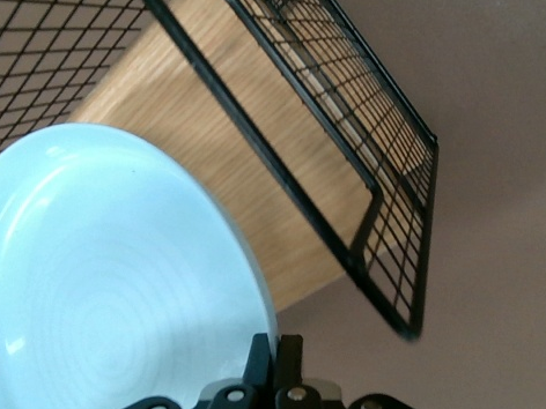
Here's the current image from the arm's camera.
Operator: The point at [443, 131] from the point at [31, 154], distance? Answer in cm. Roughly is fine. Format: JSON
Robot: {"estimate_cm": 27}
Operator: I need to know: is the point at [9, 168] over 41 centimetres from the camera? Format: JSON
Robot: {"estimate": false}
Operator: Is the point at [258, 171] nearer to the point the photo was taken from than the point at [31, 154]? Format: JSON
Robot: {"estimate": false}
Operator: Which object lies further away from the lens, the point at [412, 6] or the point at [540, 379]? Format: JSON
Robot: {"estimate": "point at [540, 379]"}
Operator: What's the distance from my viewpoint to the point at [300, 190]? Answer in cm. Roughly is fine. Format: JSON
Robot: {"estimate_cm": 11}
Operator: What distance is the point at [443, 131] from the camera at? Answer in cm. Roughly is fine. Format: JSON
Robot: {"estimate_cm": 33}
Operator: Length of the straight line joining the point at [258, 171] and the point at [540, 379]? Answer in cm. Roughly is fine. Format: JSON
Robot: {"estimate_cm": 32}
